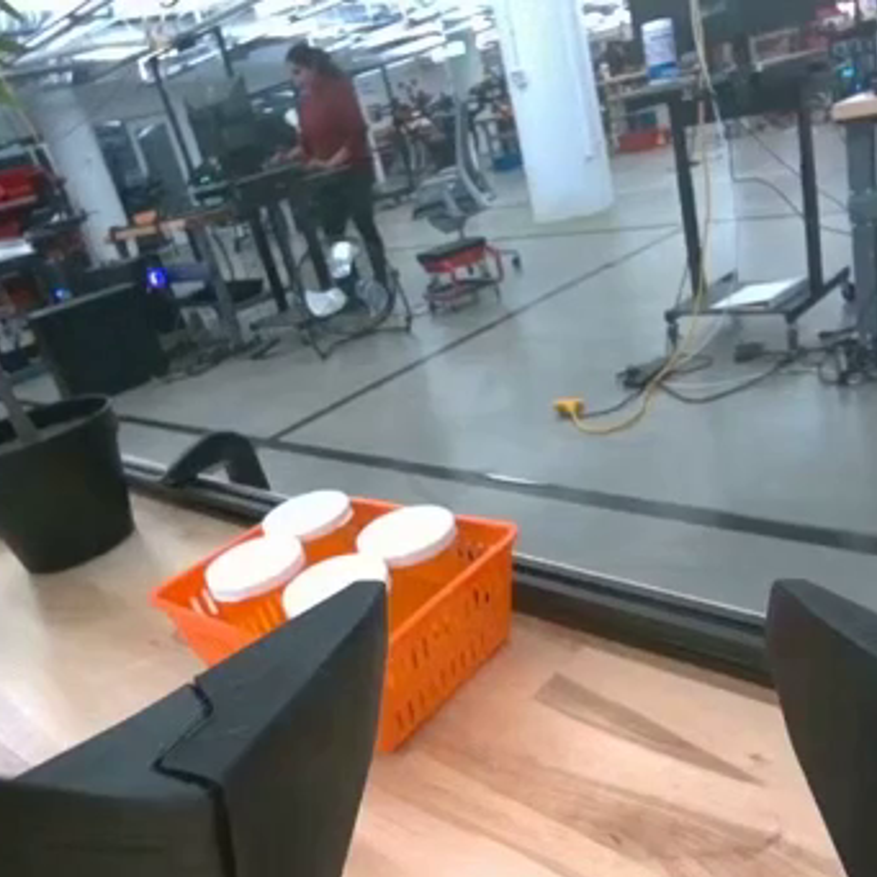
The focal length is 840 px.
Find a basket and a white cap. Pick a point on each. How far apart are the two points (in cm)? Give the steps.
Basket: at (448, 639), depth ≈ 35.4 cm
White cap: at (327, 569), depth ≈ 36.2 cm
Offset across the image ≈ 6.0 cm
Depth offset = 36.2 − 35.4 = 0.8 cm
Distance = √(offset across the image² + depth offset²) = √(6.0² + 0.8²) = 6.1 cm
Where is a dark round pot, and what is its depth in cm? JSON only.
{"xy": [47, 489], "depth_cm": 57.3}
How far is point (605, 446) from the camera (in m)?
2.658
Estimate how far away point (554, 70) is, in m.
4.868
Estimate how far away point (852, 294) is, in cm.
301.9
